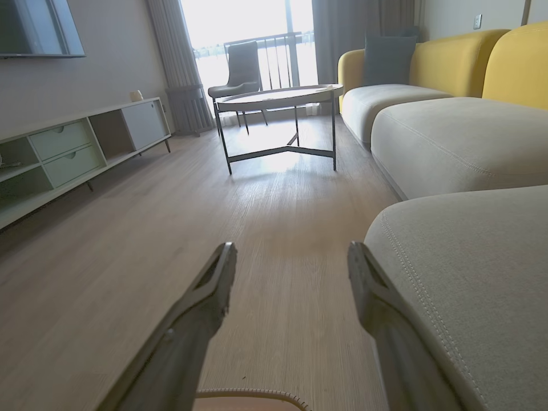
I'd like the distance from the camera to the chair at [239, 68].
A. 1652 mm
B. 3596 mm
B. 3596 mm
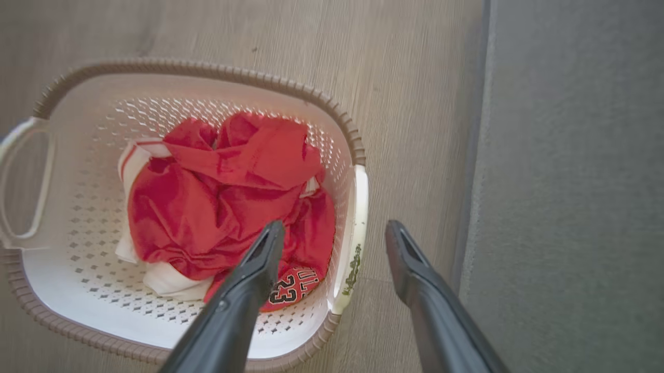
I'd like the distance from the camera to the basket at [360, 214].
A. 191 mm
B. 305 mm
A. 191 mm
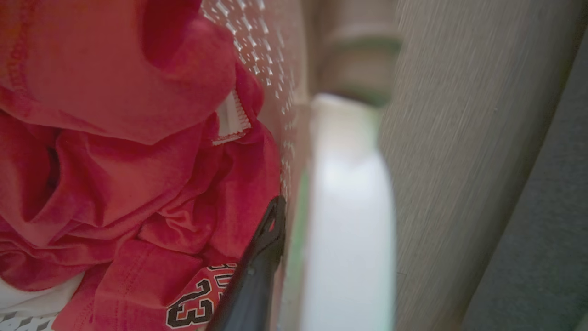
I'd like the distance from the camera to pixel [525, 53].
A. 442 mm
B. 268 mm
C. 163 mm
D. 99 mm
C. 163 mm
